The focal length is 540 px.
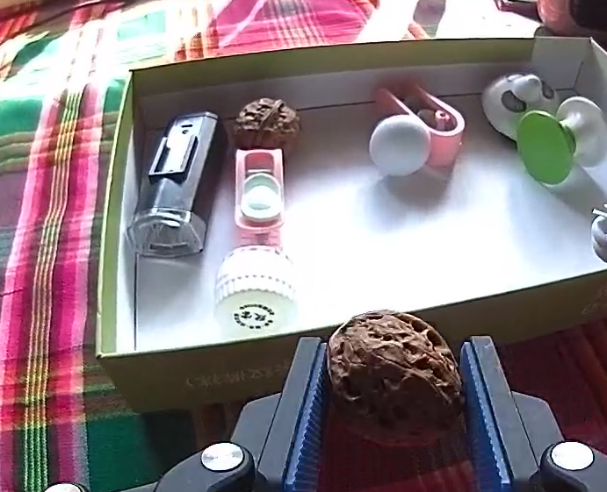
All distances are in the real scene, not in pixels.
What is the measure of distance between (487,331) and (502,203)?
3.06 inches

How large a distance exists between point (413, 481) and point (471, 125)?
171 millimetres

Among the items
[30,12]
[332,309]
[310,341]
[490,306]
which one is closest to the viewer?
[310,341]

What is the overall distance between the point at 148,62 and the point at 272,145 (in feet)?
0.41

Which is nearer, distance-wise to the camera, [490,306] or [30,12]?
[490,306]

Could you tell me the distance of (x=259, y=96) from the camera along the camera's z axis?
0.25 meters

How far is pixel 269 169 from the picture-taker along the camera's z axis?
0.686ft

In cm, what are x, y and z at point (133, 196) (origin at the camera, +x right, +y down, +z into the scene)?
(-6.8, -1.9, 20.7)

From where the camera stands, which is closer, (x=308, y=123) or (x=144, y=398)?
(x=144, y=398)

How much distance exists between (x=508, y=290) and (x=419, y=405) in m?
0.06

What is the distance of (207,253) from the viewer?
20.1 centimetres

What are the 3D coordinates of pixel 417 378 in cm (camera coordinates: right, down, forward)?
(2.1, 2.6, 10.0)

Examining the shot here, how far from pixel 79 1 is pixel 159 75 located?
208mm

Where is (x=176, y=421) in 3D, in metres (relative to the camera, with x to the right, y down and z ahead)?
(-0.041, 0.055, 0.162)

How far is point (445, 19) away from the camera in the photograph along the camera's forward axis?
327 mm

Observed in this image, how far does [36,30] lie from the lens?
336 mm

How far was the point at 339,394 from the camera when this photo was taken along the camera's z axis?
10.6cm

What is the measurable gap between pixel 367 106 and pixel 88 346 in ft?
0.56

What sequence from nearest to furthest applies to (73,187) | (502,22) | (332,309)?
(332,309), (73,187), (502,22)

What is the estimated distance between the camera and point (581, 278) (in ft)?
0.49

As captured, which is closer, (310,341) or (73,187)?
(310,341)

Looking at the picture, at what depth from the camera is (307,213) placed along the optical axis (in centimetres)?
21.4

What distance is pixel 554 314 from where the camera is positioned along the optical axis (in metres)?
0.16
